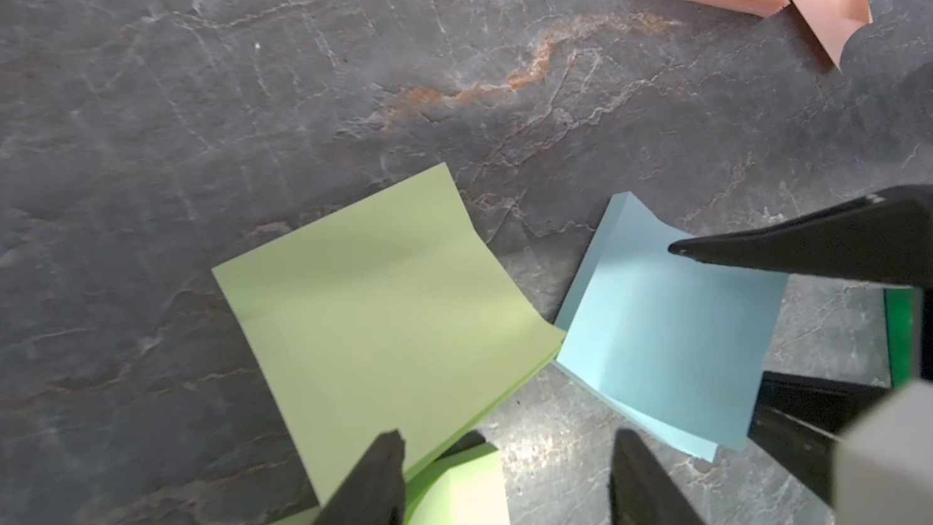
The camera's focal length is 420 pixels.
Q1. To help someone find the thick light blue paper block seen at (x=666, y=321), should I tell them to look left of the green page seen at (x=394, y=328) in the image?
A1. No

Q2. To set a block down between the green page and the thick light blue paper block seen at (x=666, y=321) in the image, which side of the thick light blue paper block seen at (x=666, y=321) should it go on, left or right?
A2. Left

